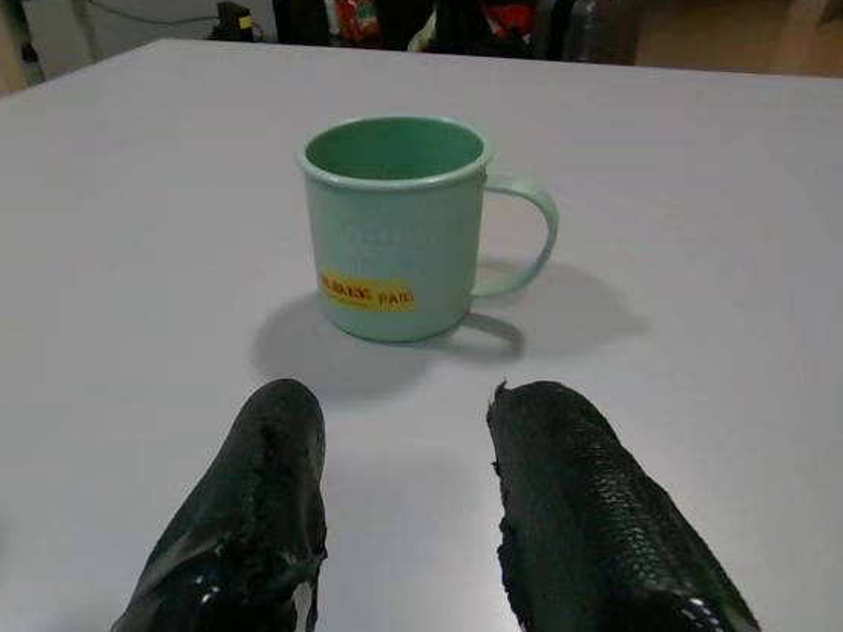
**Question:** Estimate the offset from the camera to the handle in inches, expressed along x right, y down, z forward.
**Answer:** 2.9, -2.5, 10.1

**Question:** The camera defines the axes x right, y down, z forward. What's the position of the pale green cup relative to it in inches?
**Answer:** 0.5, -2.4, 8.8

